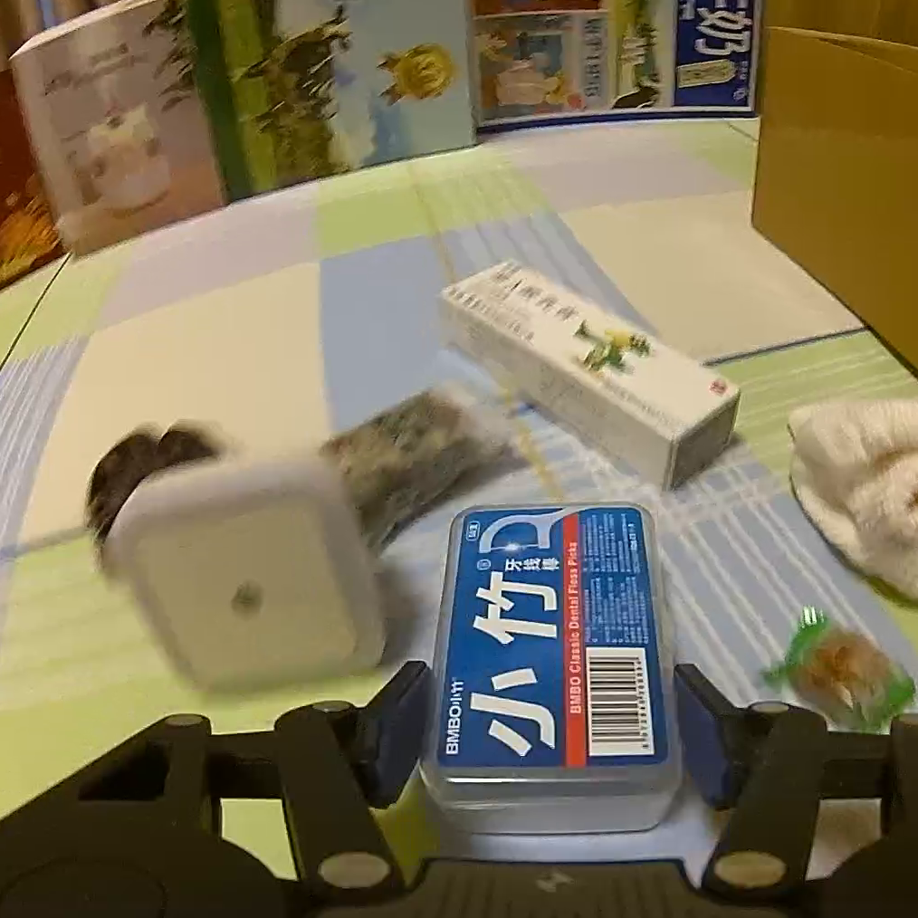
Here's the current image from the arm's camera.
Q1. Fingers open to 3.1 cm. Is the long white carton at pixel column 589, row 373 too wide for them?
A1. yep

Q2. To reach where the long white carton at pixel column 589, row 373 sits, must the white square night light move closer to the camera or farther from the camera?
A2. farther

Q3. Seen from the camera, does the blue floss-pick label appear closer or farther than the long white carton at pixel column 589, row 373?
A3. closer

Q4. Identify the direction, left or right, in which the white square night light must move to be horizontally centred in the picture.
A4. right

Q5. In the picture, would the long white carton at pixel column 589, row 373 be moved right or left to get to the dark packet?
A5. left

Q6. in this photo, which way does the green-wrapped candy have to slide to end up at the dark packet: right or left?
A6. left

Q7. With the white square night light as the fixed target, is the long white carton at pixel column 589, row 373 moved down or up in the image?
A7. down

